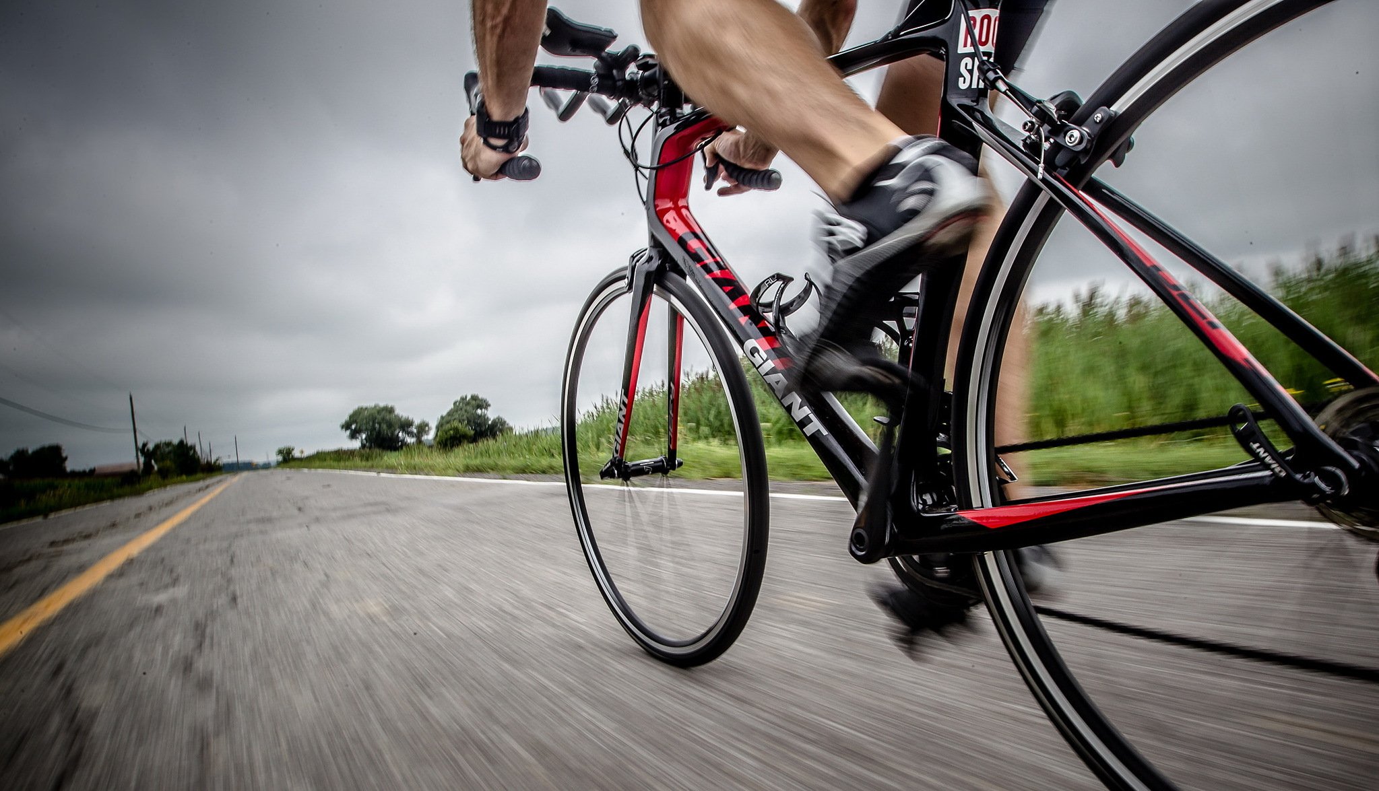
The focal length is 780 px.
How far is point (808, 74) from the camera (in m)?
0.830
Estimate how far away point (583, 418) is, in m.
1.538
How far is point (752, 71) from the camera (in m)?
0.843
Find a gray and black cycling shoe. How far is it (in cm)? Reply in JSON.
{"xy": [887, 256], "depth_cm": 75.1}
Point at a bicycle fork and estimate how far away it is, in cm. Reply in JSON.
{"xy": [632, 371], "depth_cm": 143.6}
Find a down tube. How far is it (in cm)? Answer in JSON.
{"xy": [742, 312], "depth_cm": 104.6}
